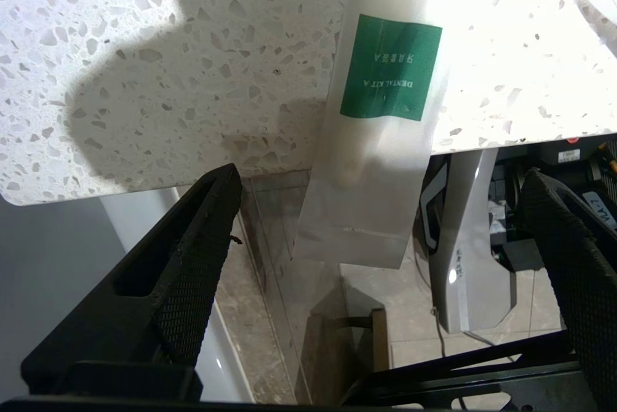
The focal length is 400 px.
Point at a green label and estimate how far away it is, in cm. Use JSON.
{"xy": [394, 50], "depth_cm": 11.3}
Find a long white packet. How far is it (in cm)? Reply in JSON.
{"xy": [389, 80], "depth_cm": 11.8}
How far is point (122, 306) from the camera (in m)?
0.079
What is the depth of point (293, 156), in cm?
14.0
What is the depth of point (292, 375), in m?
0.592
